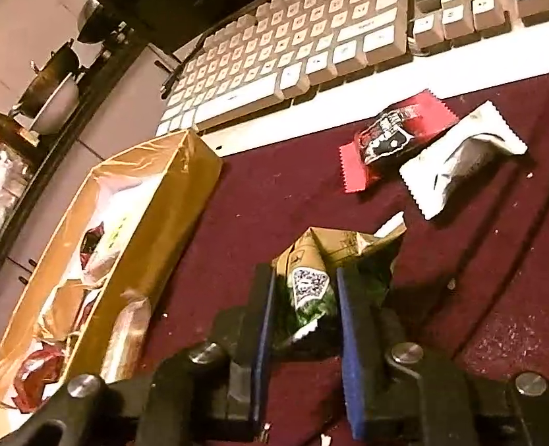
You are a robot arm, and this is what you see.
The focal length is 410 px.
1. I'd like the distance from the camera to point x=269, y=151. [m] Leave out the unit.
0.28
2. Estimate how far from the lens point x=122, y=199 is. [m] Leave out the unit.
0.43
3. Depth check: is the keyboard located at x=350, y=35 in front of the green snack packet located at x=310, y=286 from the camera's point of view? Return a boolean.
False
4. Measure how far the keyboard located at x=350, y=35 and point x=269, y=151 are from each other. [m] Leave out the unit.
0.10
5. Measured from the camera, is point x=51, y=339 farther than point x=183, y=327? Return a boolean.
True
6. Can you tell me which is farther away, point x=172, y=306 or point x=440, y=271?
point x=172, y=306
7. Could you estimate how far point x=65, y=331 is from the camera, in m? Leave out the unit.
0.33
8. Point x=440, y=271 from the green snack packet located at x=310, y=286, distance, in m? Leave out the unit.
0.06
